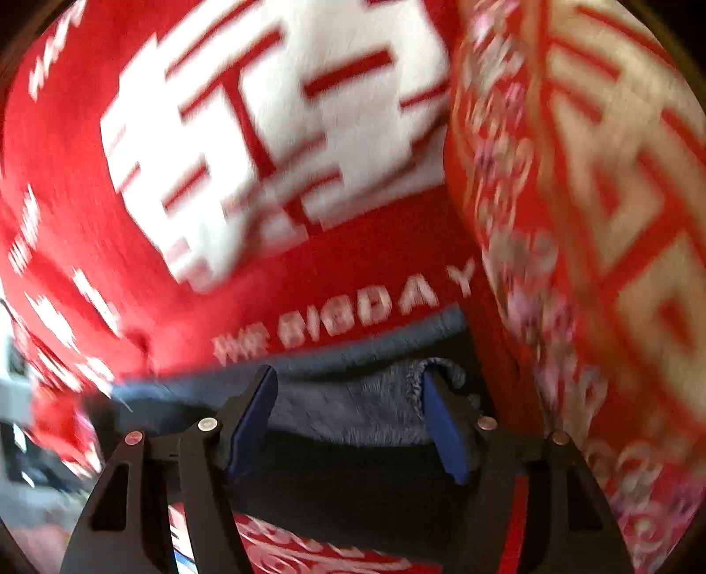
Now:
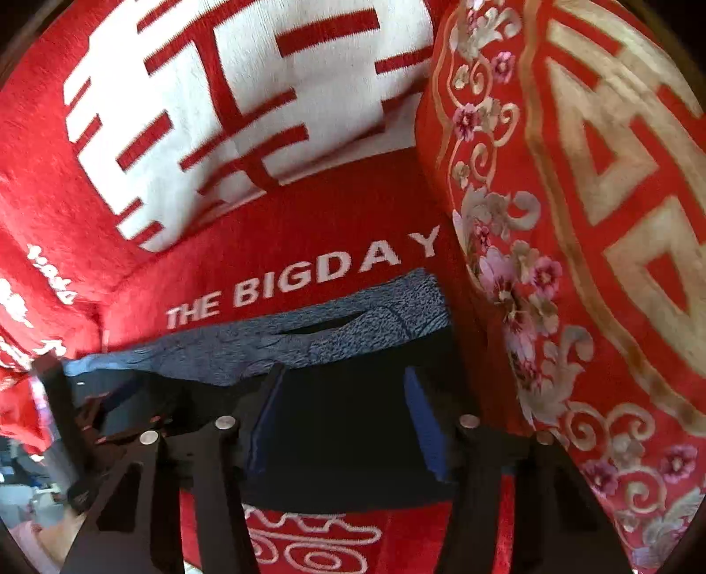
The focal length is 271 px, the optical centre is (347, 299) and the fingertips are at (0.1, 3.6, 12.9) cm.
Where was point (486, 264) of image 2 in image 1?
[513, 305]
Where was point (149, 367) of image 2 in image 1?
[197, 397]
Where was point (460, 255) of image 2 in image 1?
[492, 295]
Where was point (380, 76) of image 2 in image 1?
[404, 113]
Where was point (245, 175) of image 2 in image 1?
[285, 220]
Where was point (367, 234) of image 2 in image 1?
[405, 271]
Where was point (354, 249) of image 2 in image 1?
[393, 287]
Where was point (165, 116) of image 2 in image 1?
[203, 160]
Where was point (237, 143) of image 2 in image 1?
[275, 189]
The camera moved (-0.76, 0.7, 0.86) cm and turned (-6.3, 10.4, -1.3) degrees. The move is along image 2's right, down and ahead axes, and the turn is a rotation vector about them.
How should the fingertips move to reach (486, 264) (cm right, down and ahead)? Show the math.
In image 1: (513, 305)
Lens distortion: too large to triangulate
Depth by eye ~ 12.0 cm
Right of the camera ~ 6.9 cm
Down from the camera ~ -1.7 cm
From the fingertips = (right, down, depth) - fingertips = (6.9, -1.7, 12.0) - (0.1, 3.6, 12.9) = (6.8, -5.3, -0.9) cm
Between the fingers? no
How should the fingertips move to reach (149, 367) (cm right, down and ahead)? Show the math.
In image 1: (197, 397)
Lens distortion: too large to triangulate
Depth by eye ~ 24.7 cm
Right of the camera ~ -23.1 cm
Down from the camera ~ 7.9 cm
From the fingertips = (right, down, depth) - fingertips = (-23.1, 7.9, 24.7) - (0.1, 3.6, 12.9) = (-23.2, 4.3, 11.8) cm
Between the fingers? no
